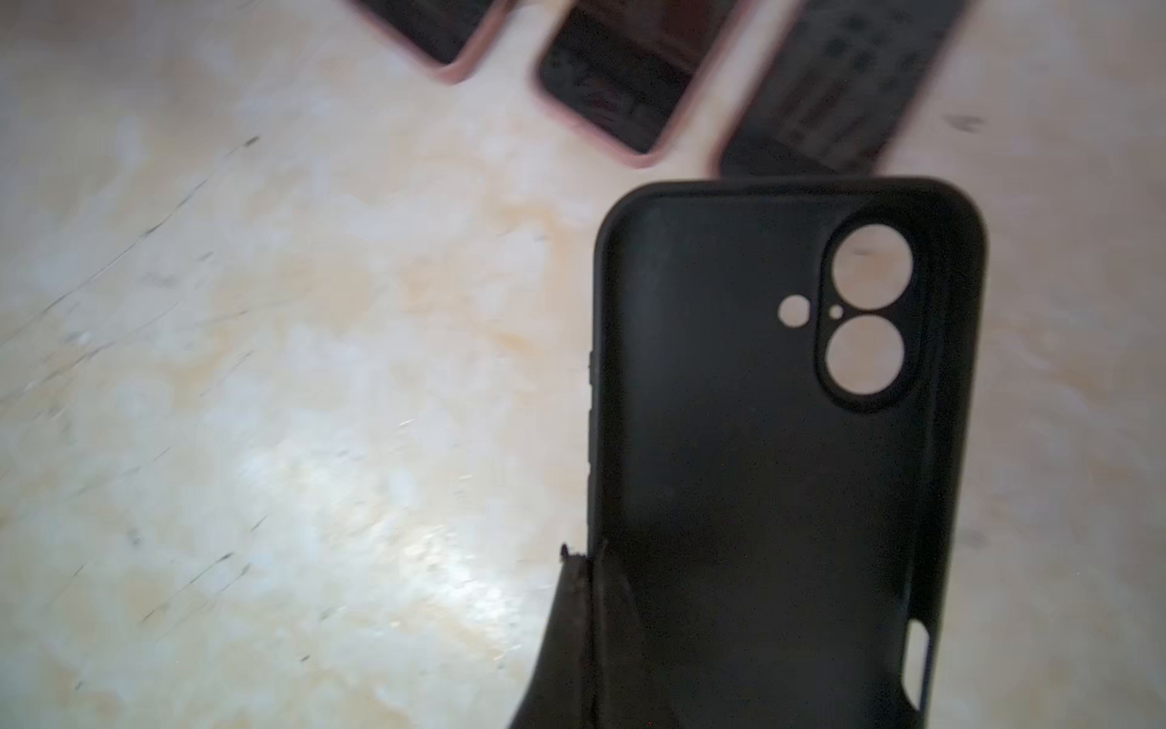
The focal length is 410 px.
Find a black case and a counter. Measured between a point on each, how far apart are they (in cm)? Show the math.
Black case: at (756, 472), depth ≈ 9.8 cm
Counter: at (284, 410), depth ≈ 19.8 cm
Offset across the image ≈ 18.9 cm
Depth offset = 19.8 − 9.8 = 10.0 cm
Distance = √(offset across the image² + depth offset²) = √(18.9² + 10.0²) = 21.4 cm
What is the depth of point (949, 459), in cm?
9.6
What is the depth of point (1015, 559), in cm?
19.5
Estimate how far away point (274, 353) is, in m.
0.198
